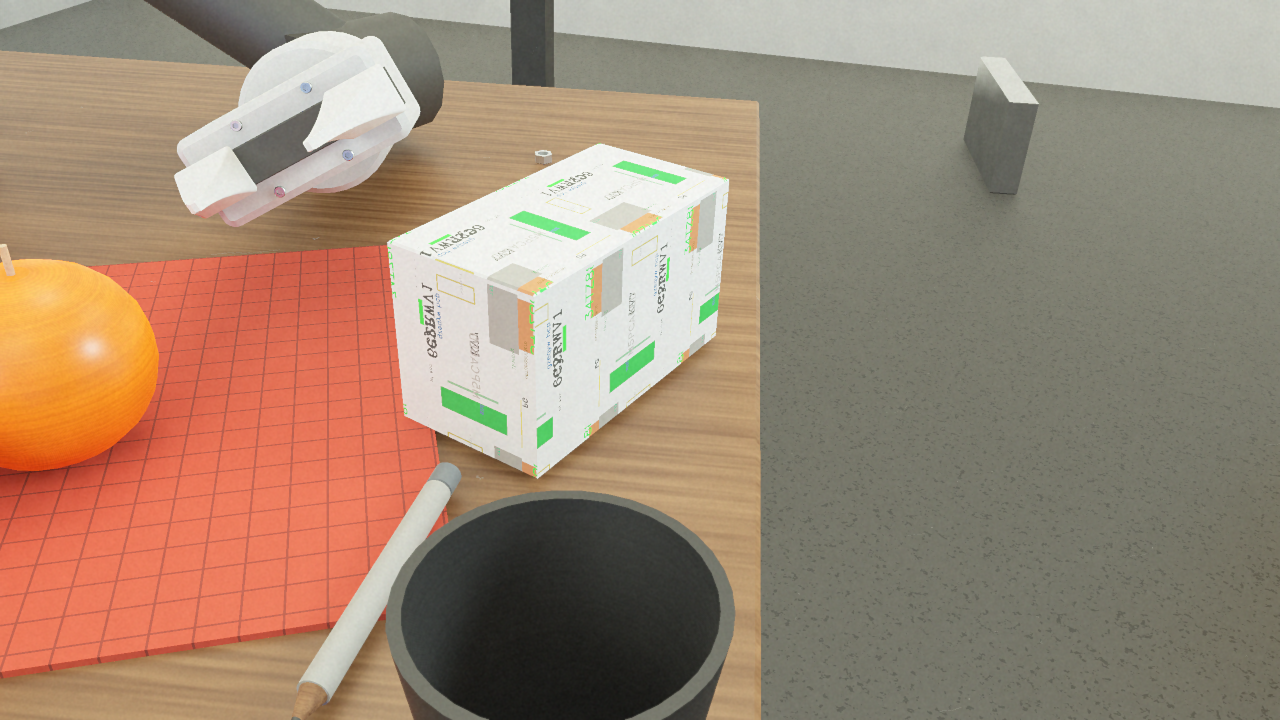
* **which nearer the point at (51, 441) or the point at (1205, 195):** the point at (51, 441)
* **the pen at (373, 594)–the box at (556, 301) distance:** 10.6 centimetres
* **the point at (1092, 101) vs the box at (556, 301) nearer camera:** the box at (556, 301)
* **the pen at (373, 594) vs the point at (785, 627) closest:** the pen at (373, 594)
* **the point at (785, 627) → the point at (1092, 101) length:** 235.5 centimetres
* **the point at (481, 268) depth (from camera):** 33.9 centimetres
